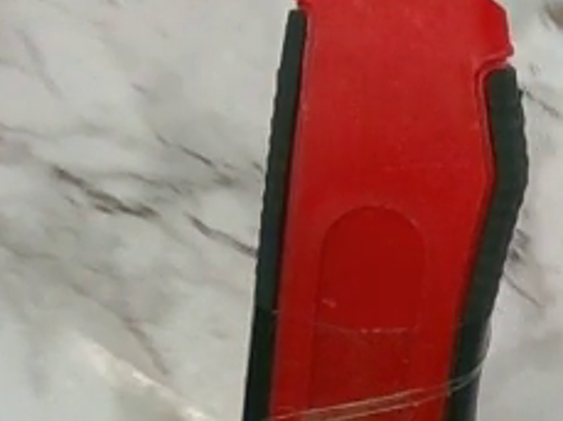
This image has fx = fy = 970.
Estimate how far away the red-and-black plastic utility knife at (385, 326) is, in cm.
12.2
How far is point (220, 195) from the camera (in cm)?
24.6
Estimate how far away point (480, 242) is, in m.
0.118
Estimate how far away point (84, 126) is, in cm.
25.2
